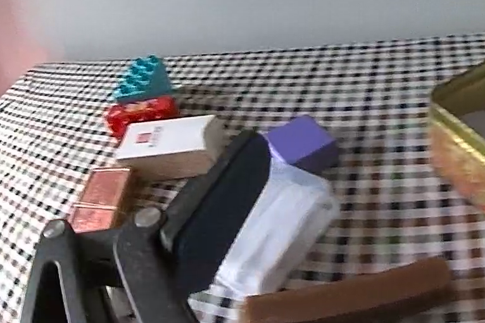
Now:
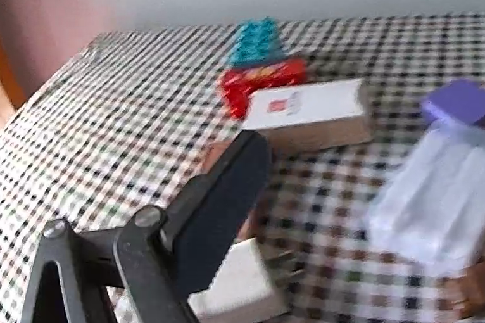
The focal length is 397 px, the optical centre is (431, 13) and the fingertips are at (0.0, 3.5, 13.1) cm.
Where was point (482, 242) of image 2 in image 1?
[280, 275]
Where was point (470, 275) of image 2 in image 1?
[247, 303]
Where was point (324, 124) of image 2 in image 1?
[175, 156]
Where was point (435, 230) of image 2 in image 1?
[237, 259]
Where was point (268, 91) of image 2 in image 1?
[140, 124]
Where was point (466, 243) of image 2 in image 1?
[258, 274]
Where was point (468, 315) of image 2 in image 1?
out of view
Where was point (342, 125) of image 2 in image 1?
[188, 158]
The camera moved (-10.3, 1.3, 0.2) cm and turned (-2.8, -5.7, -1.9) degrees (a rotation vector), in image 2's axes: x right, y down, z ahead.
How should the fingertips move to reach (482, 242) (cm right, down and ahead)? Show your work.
Same point in image 1: (280, 275)
Lens distortion: too large to triangulate
Estimated depth ≈ 19.2 cm
Right of the camera ≈ 2.8 cm
Down from the camera ≈ 12.6 cm
Offset = (right, down, depth) − fingertips = (2.8, 12.6, 19.2) − (0.0, 3.5, 13.1) = (2.8, 9.1, 6.1) cm
Between the fingers? no
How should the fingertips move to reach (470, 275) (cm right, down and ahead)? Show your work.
Same point in image 1: (247, 303)
Lens distortion: too large to triangulate
Estimated depth ≈ 16.2 cm
Right of the camera ≈ 1.9 cm
Down from the camera ≈ 12.7 cm
Offset = (right, down, depth) − fingertips = (1.9, 12.7, 16.2) − (0.0, 3.5, 13.1) = (1.9, 9.2, 3.1) cm
Between the fingers? no
